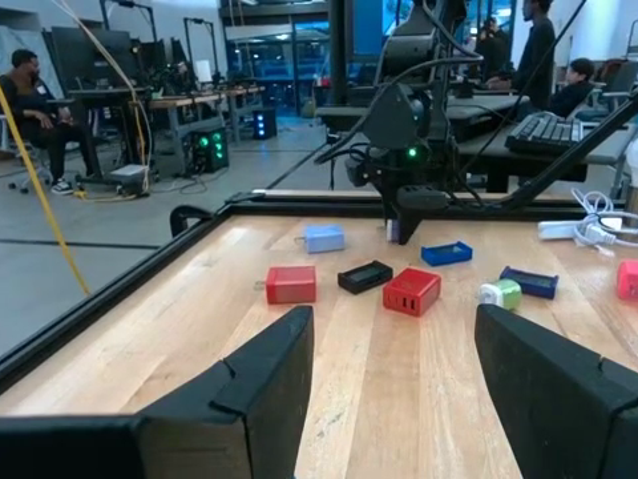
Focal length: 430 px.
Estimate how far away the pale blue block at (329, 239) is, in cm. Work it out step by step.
Real span ≈ 5.6 cm
Opposite edges: (305, 239), (343, 239)
Apparent span = 343 − 305 = 38 px
Depth = focal length × real span ÷ apparent span = 430 × 5.6 ÷ 38 = 63.4 cm
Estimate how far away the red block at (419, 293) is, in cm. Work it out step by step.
Real span ≈ 5.8 cm
Opposite edges: (387, 284), (437, 298)
Apparent span = √((437 − 387)² + (298 − 284)²) = 52 px
Depth = focal length × real span ÷ apparent span = 430 × 5.8 ÷ 52 = 48.0 cm
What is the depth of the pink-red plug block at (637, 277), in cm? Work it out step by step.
Real span ≈ 4.6 cm
Opposite edges: (637, 260), (637, 300)
Apparent span = 300 − 260 = 40 px
Depth = focal length × real span ÷ apparent span = 430 × 4.6 ÷ 40 = 49.4 cm
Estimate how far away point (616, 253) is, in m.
0.596
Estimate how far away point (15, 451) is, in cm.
3.6
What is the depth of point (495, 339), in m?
0.094
